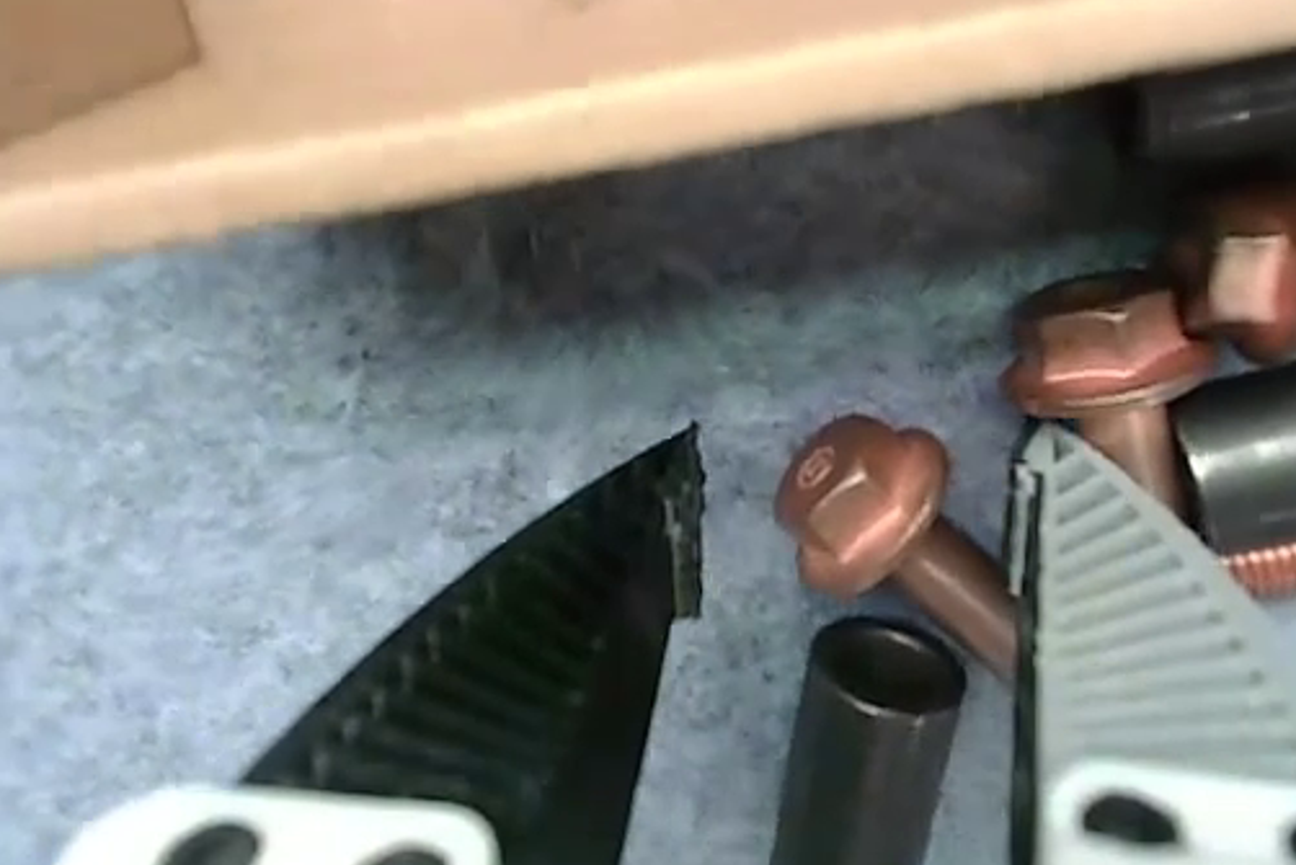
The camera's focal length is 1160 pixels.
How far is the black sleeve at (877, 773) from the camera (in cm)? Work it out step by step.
Actual span ≈ 1.7 cm
Edge pixels: (789, 755), (941, 787)
Apparent span = √((941 - 789)² + (787 - 755)²) = 155 px
Distance from the camera = focal length × actual span / apparent span = 1160 × 1.7 / 155 = 12.7 cm
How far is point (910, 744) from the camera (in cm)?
12.5
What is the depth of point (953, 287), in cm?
12.4
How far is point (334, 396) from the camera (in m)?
0.131
